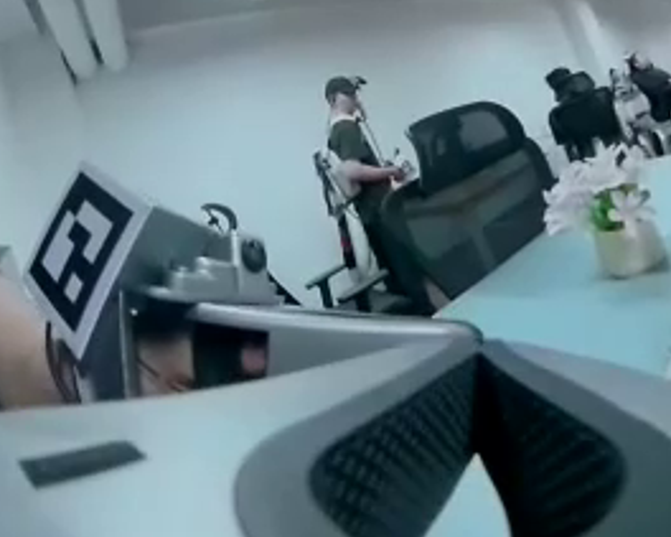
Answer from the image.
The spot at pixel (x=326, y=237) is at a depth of 303.3 cm.
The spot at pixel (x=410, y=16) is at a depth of 303.2 cm.
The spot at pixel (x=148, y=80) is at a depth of 263.0 cm.
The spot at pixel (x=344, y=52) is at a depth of 293.3 cm.
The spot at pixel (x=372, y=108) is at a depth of 302.3 cm.
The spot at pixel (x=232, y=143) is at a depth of 282.0 cm.
